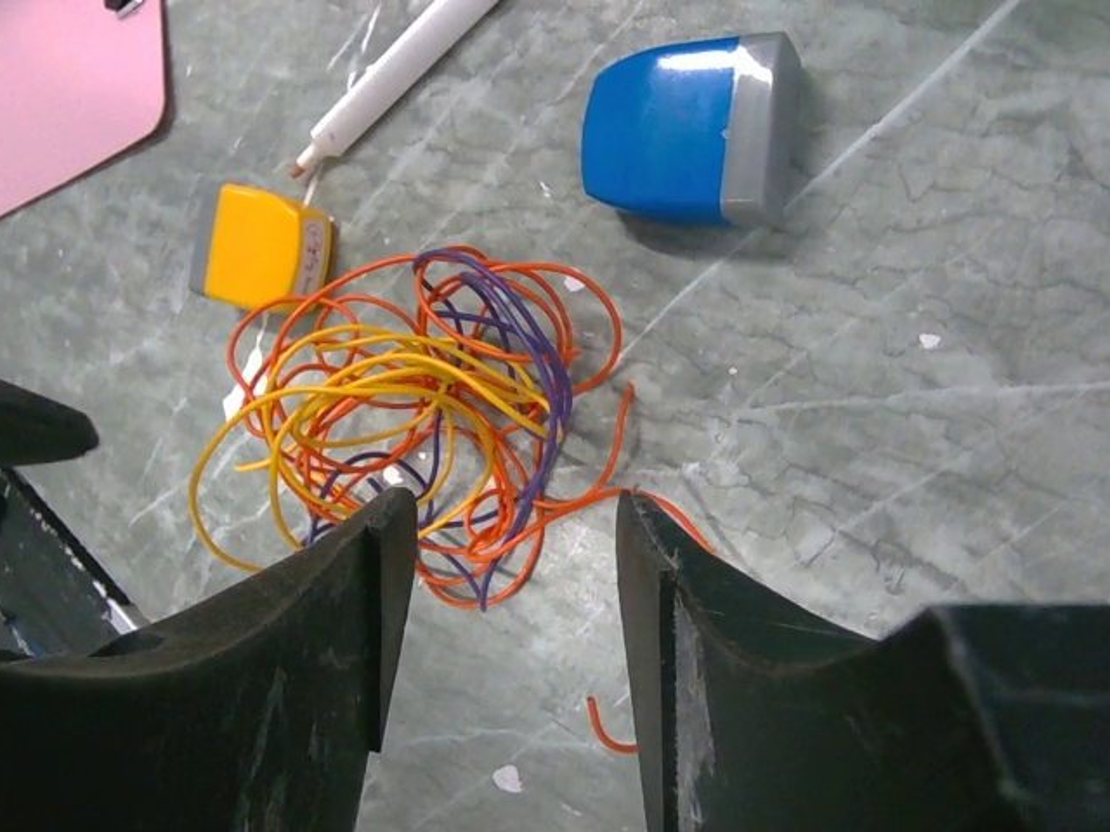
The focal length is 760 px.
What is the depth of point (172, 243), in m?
0.323
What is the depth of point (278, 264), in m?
0.261
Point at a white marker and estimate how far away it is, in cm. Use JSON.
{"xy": [410, 65], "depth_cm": 24.7}
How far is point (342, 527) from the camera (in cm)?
11.9
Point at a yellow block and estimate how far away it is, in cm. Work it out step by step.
Location: (262, 252)
Edge pixels: (245, 306), (278, 197)
Size in the image = √((278 - 245)² + (306 - 197)²) = 114 px
Physical size ≈ 4.1 cm
Distance from the camera = focal length × physical size / size in the image = 760 × 4.1 / 114 = 27.3 cm
